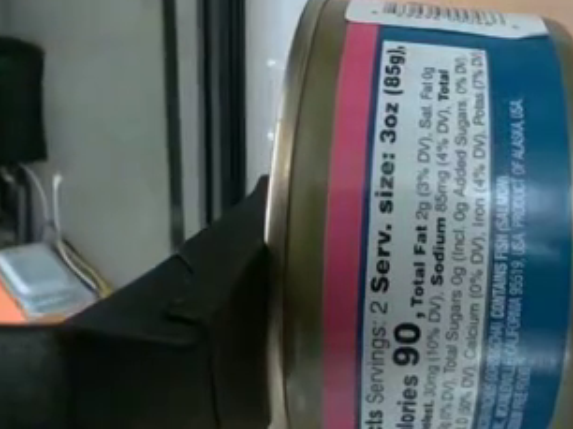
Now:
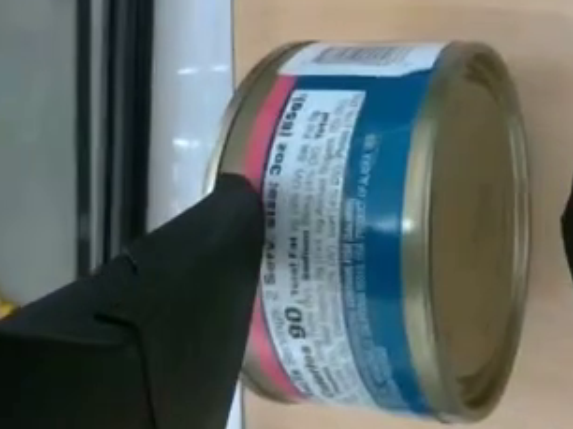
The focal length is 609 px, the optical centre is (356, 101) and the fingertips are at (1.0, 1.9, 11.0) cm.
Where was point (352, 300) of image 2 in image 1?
[500, 308]
